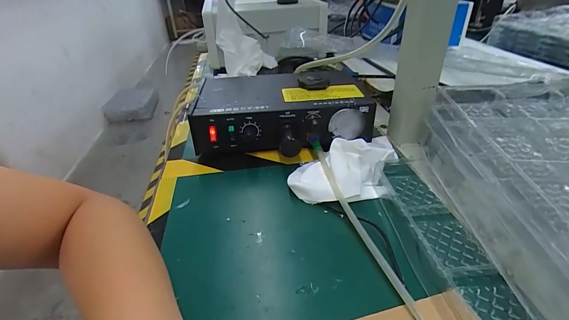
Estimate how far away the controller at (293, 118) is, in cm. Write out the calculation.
Edge pixels: (188, 121), (376, 109)
True size ≈ 27.5 cm
Apparent size = √((376 − 188)² + (121 − 109)²) = 188 px
Focal length ≈ 310 px
Depth = focal length × true size / apparent size = 310 × 27.5 / 188 = 45.3 cm
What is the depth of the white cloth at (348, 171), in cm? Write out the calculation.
Edge pixels: (300, 166), (396, 161)
True size ≈ 10.9 cm
Apparent size = √((396 − 300)² + (166 − 161)²) = 96 px
Depth = focal length × true size / apparent size = 310 × 10.9 / 96 = 35.2 cm
